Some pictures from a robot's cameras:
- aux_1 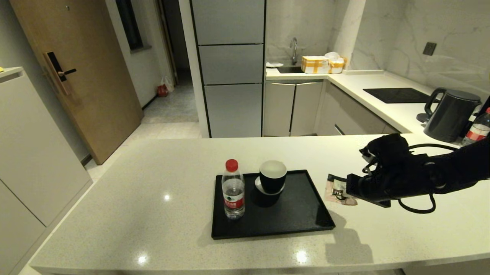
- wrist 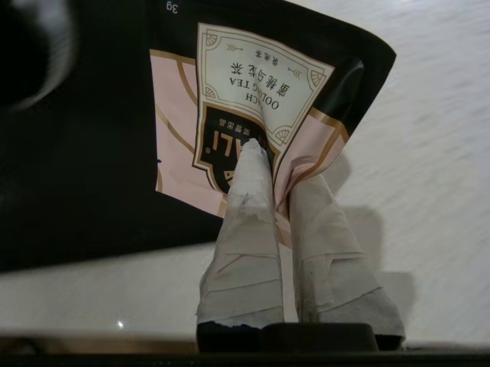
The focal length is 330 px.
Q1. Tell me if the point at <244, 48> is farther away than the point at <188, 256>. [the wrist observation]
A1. no

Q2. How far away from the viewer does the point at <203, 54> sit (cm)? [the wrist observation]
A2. about 11.0 centimeters

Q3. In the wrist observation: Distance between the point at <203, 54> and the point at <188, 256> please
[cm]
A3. about 17.0 centimeters

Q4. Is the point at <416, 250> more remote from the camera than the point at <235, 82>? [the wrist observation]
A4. yes

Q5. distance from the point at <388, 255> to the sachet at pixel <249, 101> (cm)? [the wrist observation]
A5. about 13.2 centimeters

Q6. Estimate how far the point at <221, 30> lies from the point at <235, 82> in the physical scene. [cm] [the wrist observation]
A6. about 1.6 centimeters

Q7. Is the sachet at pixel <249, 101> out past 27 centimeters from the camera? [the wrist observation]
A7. no

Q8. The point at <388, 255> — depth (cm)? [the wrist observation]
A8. about 18.9 centimeters

